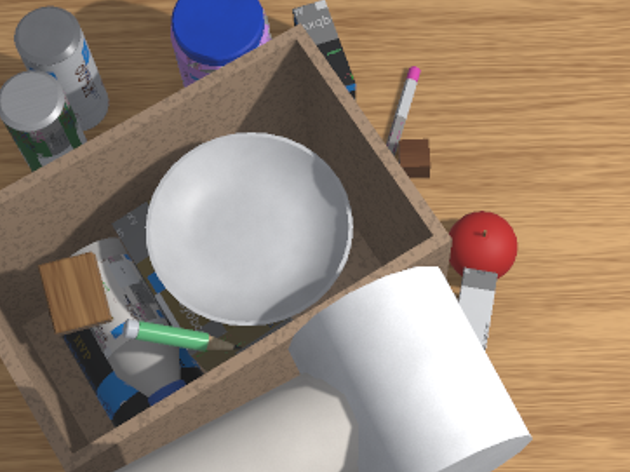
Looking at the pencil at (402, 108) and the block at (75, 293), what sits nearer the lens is the block.
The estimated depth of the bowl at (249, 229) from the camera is 104.1 cm.
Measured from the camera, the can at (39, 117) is 110.2 cm away.
